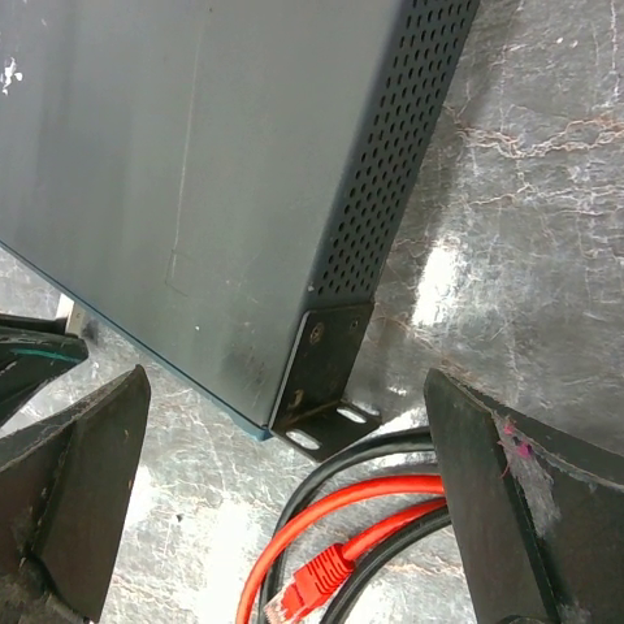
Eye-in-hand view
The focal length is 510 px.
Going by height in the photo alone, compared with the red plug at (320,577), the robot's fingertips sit higher.
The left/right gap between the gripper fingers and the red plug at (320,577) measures 11 mm to the right.
